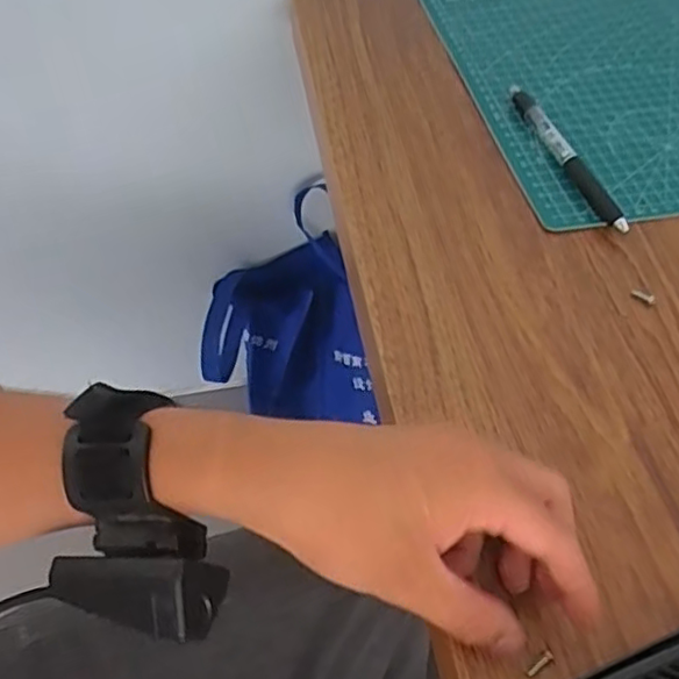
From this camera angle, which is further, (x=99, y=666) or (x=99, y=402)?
(x=99, y=666)

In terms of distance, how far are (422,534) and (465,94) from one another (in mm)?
354

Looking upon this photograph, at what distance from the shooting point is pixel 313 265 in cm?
89.8

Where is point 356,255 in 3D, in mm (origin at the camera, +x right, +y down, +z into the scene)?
(10, -49, 413)

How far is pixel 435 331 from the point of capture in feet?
1.249

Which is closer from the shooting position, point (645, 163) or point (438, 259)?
point (438, 259)

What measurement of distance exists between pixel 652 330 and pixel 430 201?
0.485ft

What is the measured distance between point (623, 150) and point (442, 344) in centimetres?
21.3

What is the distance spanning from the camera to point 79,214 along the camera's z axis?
821 millimetres

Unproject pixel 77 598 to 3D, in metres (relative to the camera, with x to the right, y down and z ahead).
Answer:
(-0.106, 0.105, 0.287)

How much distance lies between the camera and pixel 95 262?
2.875 ft

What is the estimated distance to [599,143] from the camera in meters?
0.479

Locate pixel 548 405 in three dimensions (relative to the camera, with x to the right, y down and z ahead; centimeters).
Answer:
(10.5, 3.3, 35.8)

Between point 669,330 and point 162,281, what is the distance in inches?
25.77

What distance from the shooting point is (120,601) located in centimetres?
27.6

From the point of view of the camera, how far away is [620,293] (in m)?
0.405

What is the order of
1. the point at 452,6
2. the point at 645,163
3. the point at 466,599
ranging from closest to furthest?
the point at 466,599
the point at 645,163
the point at 452,6

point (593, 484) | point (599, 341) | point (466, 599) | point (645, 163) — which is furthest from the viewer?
point (645, 163)

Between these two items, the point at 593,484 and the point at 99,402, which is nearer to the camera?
the point at 99,402

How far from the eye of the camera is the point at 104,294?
909 millimetres

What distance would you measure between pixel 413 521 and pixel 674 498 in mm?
154

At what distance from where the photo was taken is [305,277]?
0.903 meters

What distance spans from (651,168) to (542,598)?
0.998 feet
